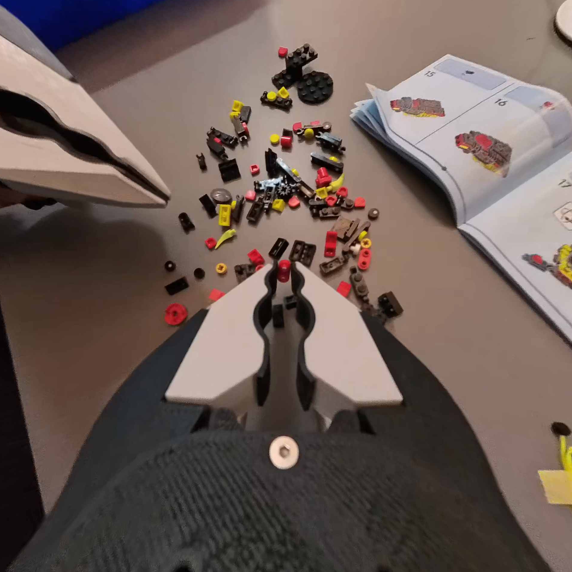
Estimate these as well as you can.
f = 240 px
> How far back from the lens is the spot at <290, 338>?
(A) 280 millimeters
(B) 103 millimeters
(C) 463 millimeters
(D) 170 millimeters
(D)
> what's the real distance the spot at <365, 286> to the spot at <552, 332>
(A) 236 millimeters
(B) 117 millimeters
(B)
> Who's closer to the camera, the spot at <98, 571> or the spot at <502, 485>?
(A) the spot at <98, 571>
(B) the spot at <502, 485>
(A)
